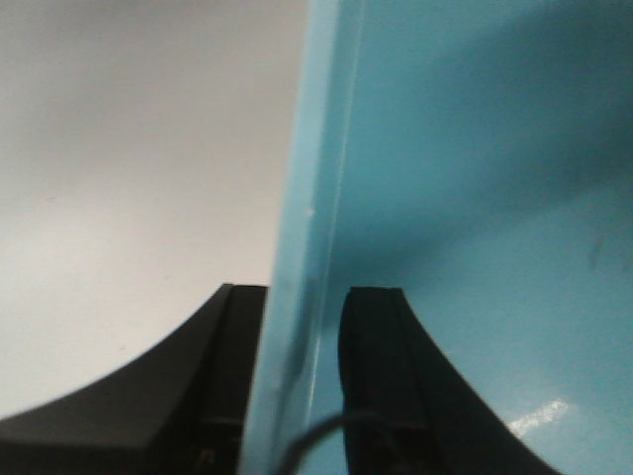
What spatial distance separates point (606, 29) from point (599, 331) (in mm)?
113

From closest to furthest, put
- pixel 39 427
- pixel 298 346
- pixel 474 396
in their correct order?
pixel 39 427, pixel 474 396, pixel 298 346

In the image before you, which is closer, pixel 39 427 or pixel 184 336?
pixel 39 427

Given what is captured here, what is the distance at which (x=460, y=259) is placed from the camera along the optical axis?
18.8 centimetres

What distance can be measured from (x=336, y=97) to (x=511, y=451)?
6.03 inches

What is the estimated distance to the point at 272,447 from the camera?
78 mm

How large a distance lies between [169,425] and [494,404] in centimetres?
15.3

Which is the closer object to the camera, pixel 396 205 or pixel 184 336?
pixel 184 336

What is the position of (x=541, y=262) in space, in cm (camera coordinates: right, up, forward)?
(8.8, -1.7, 18.3)

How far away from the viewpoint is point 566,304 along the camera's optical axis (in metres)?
0.181

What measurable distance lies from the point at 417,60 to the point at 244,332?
136mm

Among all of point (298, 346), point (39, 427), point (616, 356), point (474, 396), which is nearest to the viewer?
point (39, 427)

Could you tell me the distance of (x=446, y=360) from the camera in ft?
0.285

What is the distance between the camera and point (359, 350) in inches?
3.41

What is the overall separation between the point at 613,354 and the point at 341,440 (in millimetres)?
104

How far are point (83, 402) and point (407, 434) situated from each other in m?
0.044

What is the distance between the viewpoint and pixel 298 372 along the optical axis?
0.115 meters

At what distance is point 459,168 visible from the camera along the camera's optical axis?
0.185 metres

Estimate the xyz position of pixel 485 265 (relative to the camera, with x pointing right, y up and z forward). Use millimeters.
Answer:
(69, -19, 186)

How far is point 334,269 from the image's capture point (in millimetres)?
193

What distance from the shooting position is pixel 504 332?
184 mm

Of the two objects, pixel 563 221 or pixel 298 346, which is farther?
pixel 563 221

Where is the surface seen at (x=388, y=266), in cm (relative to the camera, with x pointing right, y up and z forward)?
(3.3, -2.0, 19.3)
